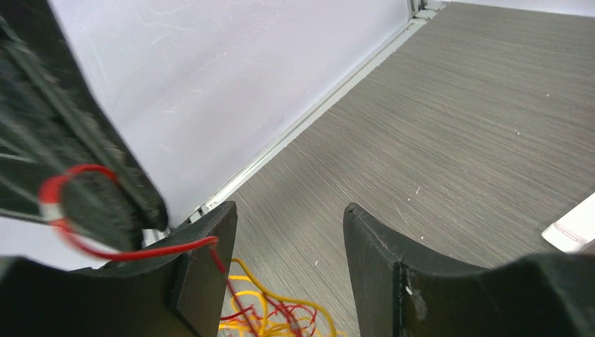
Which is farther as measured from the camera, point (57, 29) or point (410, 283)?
point (57, 29)

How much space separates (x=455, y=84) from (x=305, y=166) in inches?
10.70

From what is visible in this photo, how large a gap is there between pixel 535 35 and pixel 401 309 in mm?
580

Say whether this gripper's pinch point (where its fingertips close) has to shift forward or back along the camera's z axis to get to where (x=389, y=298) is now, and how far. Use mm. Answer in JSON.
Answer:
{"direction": "back", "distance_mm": 70}

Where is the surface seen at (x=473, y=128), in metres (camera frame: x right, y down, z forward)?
(0.250, -0.061, 0.418)

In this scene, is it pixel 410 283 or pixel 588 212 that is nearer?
pixel 410 283

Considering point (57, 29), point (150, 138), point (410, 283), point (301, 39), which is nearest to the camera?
point (410, 283)

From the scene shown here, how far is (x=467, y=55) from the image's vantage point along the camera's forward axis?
0.501 metres

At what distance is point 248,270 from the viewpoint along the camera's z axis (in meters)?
0.445

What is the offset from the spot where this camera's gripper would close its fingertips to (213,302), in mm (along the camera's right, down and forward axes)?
(-26, 28, -41)

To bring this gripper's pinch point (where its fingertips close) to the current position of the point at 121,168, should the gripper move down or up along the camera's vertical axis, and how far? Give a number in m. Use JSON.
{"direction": "up", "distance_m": 0.019}

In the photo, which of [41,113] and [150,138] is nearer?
[41,113]

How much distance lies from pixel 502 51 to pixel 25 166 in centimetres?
59.2

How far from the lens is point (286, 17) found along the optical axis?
543mm

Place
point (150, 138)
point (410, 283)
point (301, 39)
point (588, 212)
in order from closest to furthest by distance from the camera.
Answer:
point (410, 283) → point (588, 212) → point (150, 138) → point (301, 39)

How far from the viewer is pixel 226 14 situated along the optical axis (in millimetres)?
486

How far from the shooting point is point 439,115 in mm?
456

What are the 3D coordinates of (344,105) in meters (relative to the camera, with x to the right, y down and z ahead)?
(0.094, -0.123, 0.560)

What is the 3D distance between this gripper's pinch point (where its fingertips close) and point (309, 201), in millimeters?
324

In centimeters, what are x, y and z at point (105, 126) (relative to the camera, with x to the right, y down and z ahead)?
(-5.4, -1.3, 8.6)

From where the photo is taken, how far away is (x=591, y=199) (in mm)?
296

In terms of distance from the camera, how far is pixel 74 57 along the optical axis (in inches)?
3.43

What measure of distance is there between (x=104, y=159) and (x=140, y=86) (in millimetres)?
449

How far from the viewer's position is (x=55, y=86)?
0.081m

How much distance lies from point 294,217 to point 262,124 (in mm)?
245

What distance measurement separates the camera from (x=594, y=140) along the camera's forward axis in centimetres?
34.3
